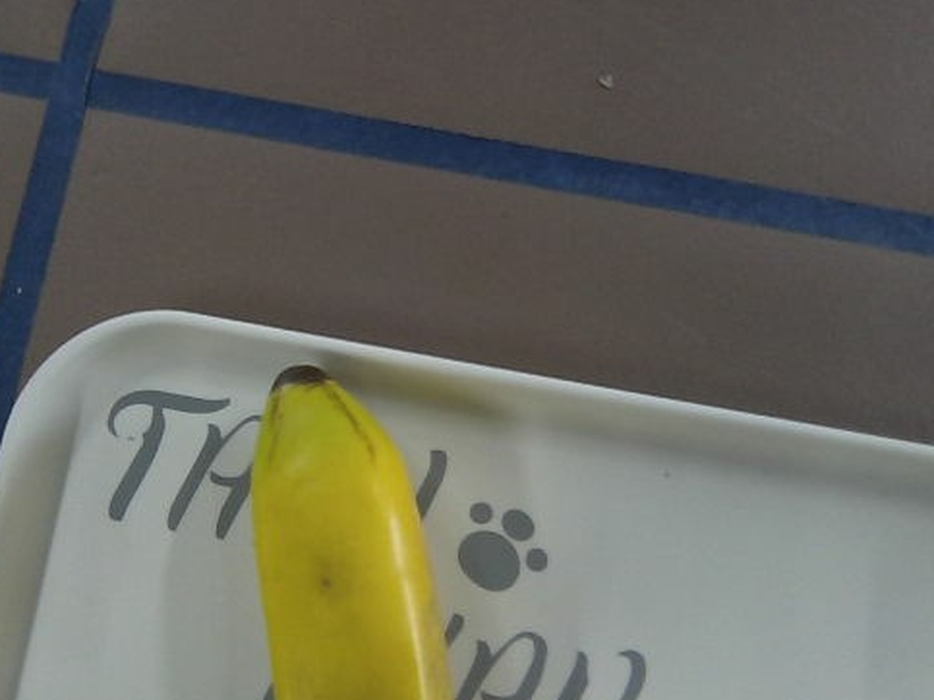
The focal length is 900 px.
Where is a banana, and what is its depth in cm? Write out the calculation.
Location: (354, 629)
Endpoints: (263, 609), (431, 586)
Span in the image = sqrt((431 - 263)**2 + (609 - 586)**2) = 170 px
Physical span ~ 3.3 cm
Depth = focal length * physical span / span in the image = 900 * 3.3 / 170 = 17.5 cm
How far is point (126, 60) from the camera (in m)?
0.220
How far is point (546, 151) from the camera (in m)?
0.213
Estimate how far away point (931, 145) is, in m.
0.210
